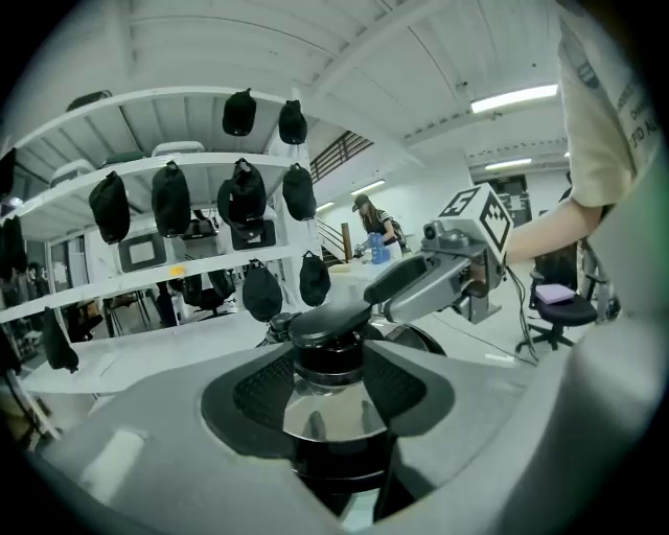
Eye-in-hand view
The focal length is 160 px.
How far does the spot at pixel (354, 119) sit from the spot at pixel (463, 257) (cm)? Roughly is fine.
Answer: Approximately 259 cm
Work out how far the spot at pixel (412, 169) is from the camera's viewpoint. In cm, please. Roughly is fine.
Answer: Approximately 355 cm
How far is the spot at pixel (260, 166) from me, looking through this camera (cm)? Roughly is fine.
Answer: Approximately 61 cm
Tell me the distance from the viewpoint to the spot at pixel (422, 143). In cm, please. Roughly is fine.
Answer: Approximately 230 cm
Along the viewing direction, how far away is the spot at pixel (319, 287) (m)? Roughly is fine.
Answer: Approximately 0.69 m
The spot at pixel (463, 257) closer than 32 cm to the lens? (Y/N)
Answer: Y
